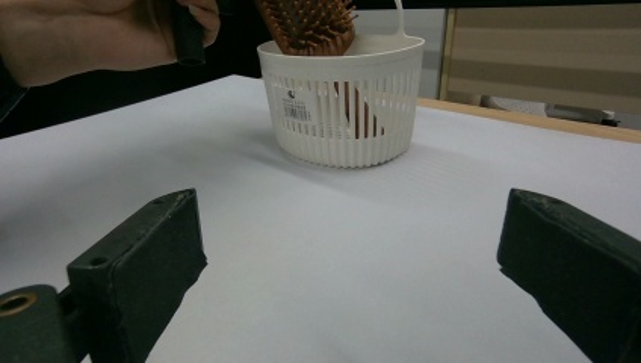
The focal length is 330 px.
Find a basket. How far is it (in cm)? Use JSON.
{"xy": [340, 99], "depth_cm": 26.7}
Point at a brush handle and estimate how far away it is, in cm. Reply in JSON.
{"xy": [188, 29], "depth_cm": 28.8}
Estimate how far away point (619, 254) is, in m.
0.06
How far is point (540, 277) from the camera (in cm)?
7.7
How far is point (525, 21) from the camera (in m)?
1.15
